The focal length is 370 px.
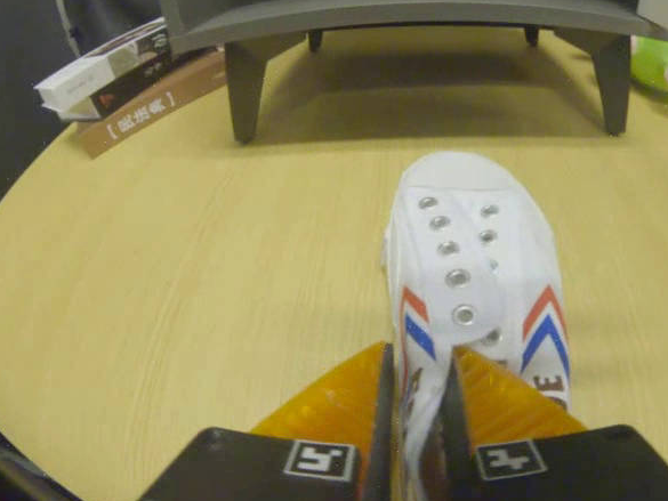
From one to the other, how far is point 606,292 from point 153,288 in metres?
0.28

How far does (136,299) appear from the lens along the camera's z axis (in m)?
0.22

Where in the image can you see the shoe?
[474,272]

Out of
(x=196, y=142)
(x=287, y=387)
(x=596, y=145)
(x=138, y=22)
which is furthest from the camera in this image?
(x=138, y=22)

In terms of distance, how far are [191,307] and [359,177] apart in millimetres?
160

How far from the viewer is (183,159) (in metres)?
0.34

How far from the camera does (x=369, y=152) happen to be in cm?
29.2

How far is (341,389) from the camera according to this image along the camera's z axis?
4.73 inches

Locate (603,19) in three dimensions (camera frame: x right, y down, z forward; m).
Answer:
(0.179, -0.181, 0.151)

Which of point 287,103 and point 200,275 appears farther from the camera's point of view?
point 287,103

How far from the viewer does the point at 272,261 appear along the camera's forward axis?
22.8 cm

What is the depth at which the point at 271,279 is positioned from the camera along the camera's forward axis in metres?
0.22

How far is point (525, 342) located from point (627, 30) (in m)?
0.25

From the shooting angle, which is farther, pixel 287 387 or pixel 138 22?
pixel 138 22

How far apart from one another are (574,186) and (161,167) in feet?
1.24

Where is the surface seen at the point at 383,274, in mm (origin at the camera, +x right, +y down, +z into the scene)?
(27, 16, 206)

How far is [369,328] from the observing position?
0.607 feet

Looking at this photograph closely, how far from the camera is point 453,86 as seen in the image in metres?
0.35
